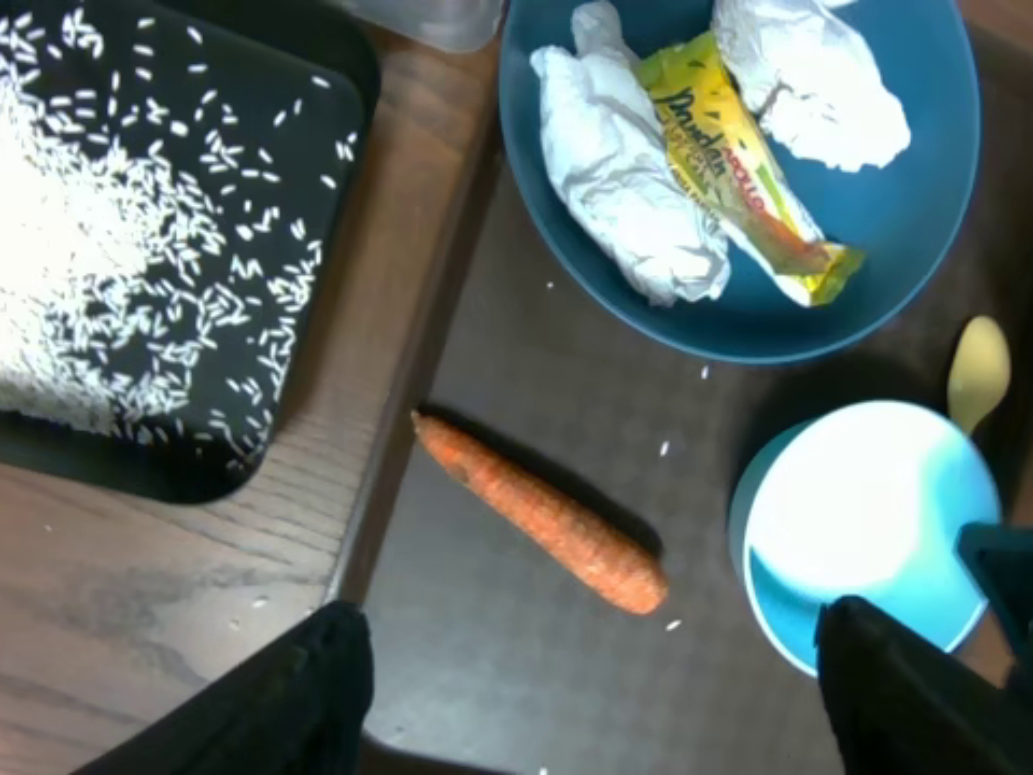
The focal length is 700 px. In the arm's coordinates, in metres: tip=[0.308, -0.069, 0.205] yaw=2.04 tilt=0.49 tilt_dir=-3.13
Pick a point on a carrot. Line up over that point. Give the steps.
Carrot: pixel (599, 556)
Where the gripper would land: (475, 460)
Gap right in the image ≈ 0.051 m
Gap up in the image ≈ -0.039 m
Image right, in the arm's axes = (cos(yaw), sin(yaw)) = (cos(2.04), sin(2.04)) = (-0.452, 0.892)
Image up, in the arm's axes = (-sin(yaw), cos(yaw)) = (-0.892, -0.452)
Move = gap right × image right + gap up × image up = 0.051 × (-0.452, 0.892) + (-0.039) × (-0.892, -0.452) = (0.012, 0.063) m
New position = tip + move = (0.308, -0.069) + (0.012, 0.063) = (0.320, -0.006) m
Distance to move = √(0.012² + 0.063²) = 0.064 m
Already lined up (within 0.02 m)? 0.064 ≥ 0.02, so no
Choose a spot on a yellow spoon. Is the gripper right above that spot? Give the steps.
Yellow spoon: pixel (978, 379)
Where the gripper would land: (475, 460)
Gap right in the image ≈ 0.247 m
Gap up in the image ≈ 0.035 m
Image right, in the arm's axes = (cos(yaw), sin(yaw)) = (cos(2.04), sin(2.04)) = (-0.452, 0.892)
Image up, in the arm's axes = (-sin(yaw), cos(yaw)) = (-0.892, -0.452)
Move = gap right × image right + gap up × image up = 0.247 × (-0.452, 0.892) + 0.035 × (-0.892, -0.452) = (-0.143, 0.205) m
New position = tip + move = (0.308, -0.069) + (-0.143, 0.205) = (0.165, 0.136) m
Distance to move = √((-0.143)² + 0.205²) = 0.250 m
Lined up (within 0.02 m)? 0.250 ≥ 0.02, so no
